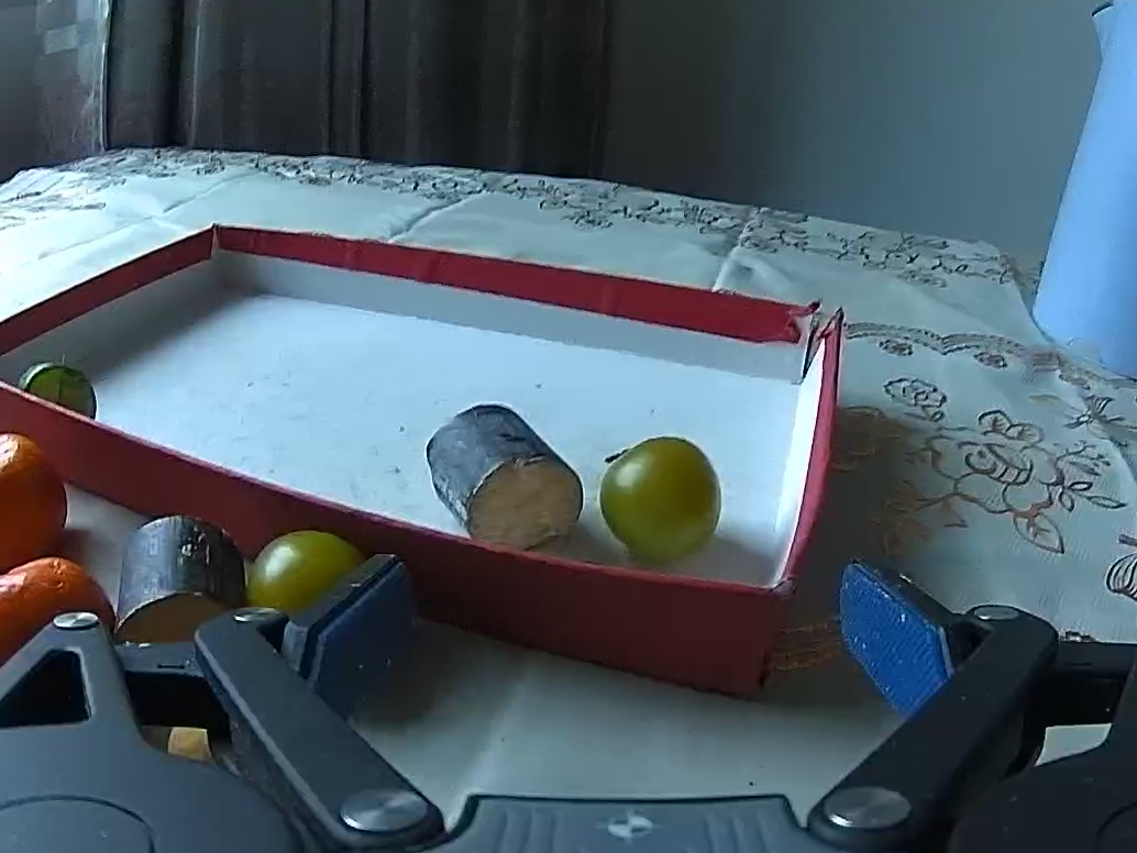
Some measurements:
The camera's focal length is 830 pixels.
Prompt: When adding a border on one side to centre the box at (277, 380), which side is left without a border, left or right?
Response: Right

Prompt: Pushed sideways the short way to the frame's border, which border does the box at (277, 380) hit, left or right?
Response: Left

